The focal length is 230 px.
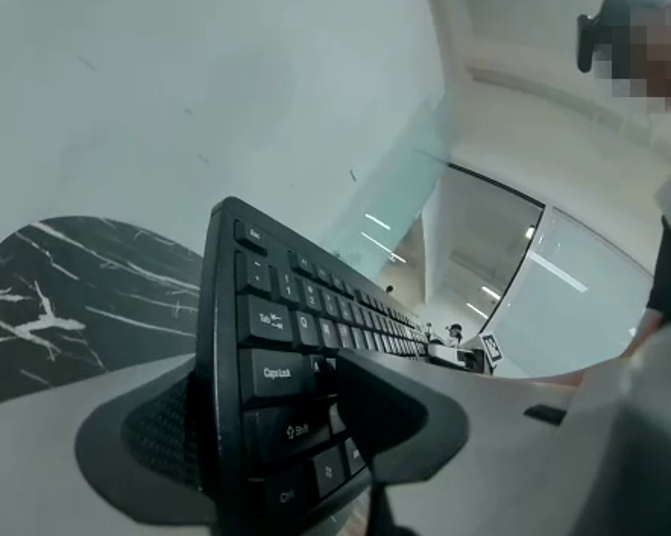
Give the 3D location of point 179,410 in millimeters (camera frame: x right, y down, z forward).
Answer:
(-58, 60, 71)

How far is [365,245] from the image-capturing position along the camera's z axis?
61.65 inches

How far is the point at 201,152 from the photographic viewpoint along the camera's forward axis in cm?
52.4

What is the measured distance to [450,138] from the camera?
176.8 centimetres

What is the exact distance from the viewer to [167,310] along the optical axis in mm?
341

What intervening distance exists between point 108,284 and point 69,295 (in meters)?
0.082

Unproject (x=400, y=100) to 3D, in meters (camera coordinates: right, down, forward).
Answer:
(0.387, -0.873, 1.065)

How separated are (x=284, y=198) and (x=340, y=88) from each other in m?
0.501

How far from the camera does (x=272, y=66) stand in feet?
1.726

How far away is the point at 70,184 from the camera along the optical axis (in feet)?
0.944

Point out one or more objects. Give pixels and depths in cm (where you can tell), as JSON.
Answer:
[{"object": "keyboard", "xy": [280, 362], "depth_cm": 10.0}, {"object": "table", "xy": [50, 298]}]

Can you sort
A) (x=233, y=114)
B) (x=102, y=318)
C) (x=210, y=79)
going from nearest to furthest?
1. (x=102, y=318)
2. (x=210, y=79)
3. (x=233, y=114)

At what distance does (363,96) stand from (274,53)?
19.15 inches

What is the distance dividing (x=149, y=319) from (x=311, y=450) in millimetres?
336

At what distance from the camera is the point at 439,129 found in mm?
1554

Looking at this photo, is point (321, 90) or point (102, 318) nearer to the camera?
point (102, 318)

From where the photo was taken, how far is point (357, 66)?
753 mm

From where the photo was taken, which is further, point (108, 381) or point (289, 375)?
point (289, 375)
